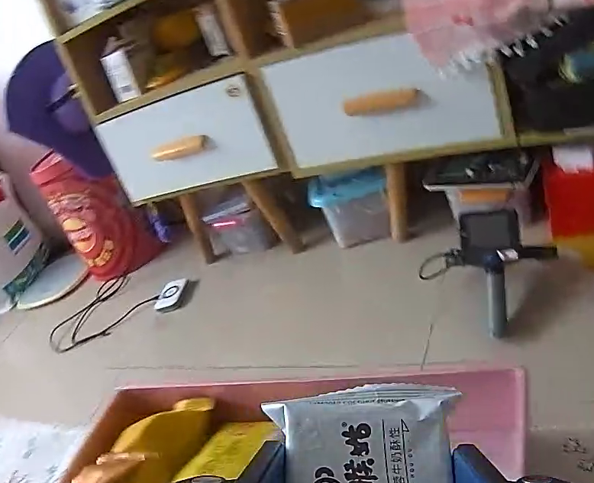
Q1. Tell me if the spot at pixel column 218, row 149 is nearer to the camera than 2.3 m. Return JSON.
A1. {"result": true}

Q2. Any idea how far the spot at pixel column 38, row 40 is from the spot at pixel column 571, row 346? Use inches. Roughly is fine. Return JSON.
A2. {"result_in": 57}

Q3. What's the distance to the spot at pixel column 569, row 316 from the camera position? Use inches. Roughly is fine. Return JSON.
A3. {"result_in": 29}

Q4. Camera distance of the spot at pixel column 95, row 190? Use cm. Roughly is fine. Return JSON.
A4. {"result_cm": 131}

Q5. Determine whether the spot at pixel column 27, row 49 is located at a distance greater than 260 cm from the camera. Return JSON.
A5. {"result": false}

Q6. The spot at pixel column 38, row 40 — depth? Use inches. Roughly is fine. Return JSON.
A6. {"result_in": 54}

